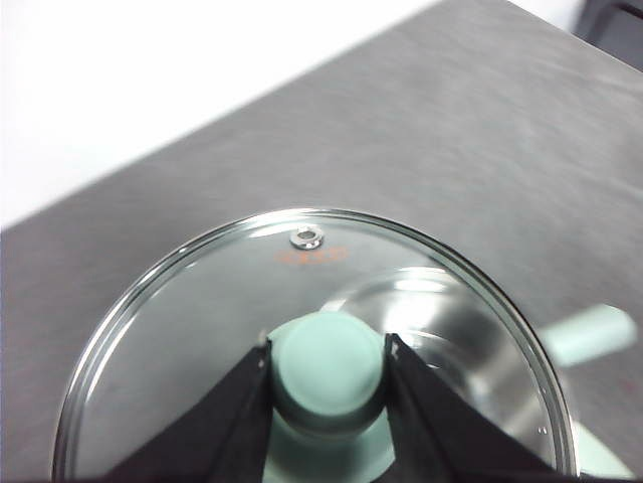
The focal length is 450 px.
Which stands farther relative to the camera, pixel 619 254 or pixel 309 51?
pixel 309 51

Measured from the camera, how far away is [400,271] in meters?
0.176

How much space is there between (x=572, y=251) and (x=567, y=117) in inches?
8.86

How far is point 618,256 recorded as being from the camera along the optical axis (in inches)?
19.84

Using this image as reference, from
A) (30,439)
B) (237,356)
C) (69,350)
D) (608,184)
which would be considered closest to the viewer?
(237,356)

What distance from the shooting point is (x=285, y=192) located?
52.3cm

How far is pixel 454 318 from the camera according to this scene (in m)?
0.171

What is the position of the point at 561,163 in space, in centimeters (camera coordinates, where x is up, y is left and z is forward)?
(9.9, -29.1, 57.6)

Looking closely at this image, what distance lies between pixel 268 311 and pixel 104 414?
6.1 cm

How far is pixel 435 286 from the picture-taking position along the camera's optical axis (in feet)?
0.571

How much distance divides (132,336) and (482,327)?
124 millimetres

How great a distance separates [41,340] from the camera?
0.413 metres

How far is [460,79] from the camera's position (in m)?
0.656

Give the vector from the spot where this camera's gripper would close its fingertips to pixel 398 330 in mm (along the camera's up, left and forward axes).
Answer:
(-3, -24, 43)

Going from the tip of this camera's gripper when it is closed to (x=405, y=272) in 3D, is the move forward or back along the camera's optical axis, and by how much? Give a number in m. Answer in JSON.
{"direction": "forward", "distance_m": 0.053}

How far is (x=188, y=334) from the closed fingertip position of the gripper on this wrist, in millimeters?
62

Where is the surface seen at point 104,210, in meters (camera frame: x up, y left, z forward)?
(0.034, 0.241, 0.494)

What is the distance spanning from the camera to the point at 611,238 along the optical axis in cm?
51.6

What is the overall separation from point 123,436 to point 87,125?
0.412m

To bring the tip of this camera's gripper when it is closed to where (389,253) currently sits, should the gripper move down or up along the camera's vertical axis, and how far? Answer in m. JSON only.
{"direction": "up", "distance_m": 0.025}

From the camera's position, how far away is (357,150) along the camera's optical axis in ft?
1.860

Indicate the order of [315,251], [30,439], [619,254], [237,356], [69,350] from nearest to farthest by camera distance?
[237,356] → [315,251] → [30,439] → [69,350] → [619,254]

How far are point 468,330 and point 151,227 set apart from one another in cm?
40.0

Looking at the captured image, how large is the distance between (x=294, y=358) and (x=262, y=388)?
0.036 ft

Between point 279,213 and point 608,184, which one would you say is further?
point 608,184

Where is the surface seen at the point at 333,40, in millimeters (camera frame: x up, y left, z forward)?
(288, -6, 655)

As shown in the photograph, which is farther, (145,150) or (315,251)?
(145,150)
